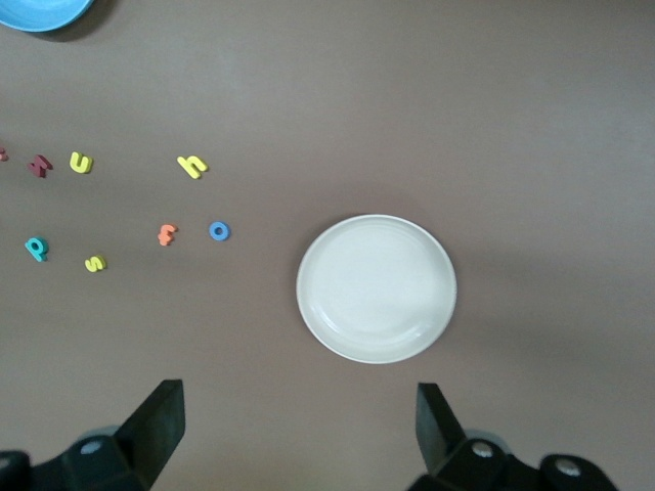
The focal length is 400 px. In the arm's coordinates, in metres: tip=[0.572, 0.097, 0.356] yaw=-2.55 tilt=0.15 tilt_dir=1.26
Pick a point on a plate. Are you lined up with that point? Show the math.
Plate: at (376, 285)
Spot straight below the gripper: (351, 237)
Offset right in the image ≈ 0.032 m
Offset up in the image ≈ -0.065 m
Image right, in the arm's axes = (cos(yaw), sin(yaw)) = (cos(-2.55), sin(-2.55)) = (-0.830, -0.558)
Image up, in the arm's axes = (-sin(yaw), cos(yaw)) = (0.558, -0.830)
Move = offset right × image right + offset up × image up = 0.032 × (-0.830, -0.558) + (-0.065) × (0.558, -0.830) = (-0.063, 0.036) m
New position = tip + move = (0.572, 0.097) + (-0.063, 0.036) = (0.509, 0.133) m
Length of the move = √((-0.063)² + 0.036²) = 0.073 m
Lined up (within 0.02 m)? 0.073 ≥ 0.02, so no
